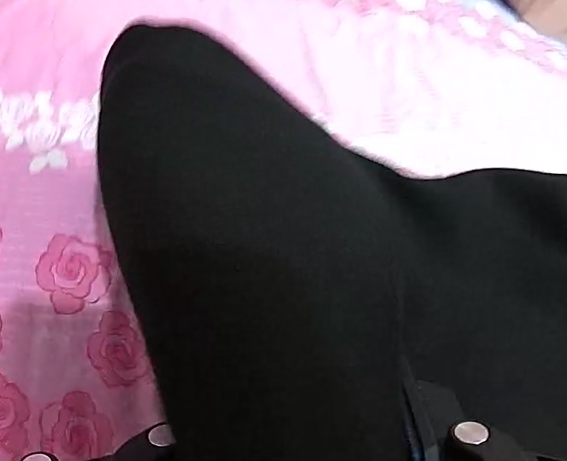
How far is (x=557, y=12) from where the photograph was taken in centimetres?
56.5

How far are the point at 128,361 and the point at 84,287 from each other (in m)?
0.039

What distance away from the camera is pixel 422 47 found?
42.3 centimetres

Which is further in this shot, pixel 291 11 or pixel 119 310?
pixel 291 11

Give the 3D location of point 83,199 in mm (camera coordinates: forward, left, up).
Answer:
(208, 101, 16)

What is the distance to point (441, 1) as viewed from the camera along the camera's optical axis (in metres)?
0.520

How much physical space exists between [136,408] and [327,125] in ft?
0.704

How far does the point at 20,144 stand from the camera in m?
0.211

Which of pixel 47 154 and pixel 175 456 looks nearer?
pixel 175 456

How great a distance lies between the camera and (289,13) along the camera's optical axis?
0.376 m

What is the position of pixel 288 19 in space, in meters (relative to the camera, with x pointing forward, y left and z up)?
(0.370, -0.002, 0.190)

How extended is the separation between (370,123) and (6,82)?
254 mm

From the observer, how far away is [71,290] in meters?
0.181

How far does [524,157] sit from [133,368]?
0.373 meters

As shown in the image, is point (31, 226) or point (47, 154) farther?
point (47, 154)

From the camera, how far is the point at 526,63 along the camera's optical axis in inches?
20.72

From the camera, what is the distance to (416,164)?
1.004ft

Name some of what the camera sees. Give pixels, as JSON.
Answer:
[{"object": "thick black fleece-lined pants", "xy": [290, 227]}]
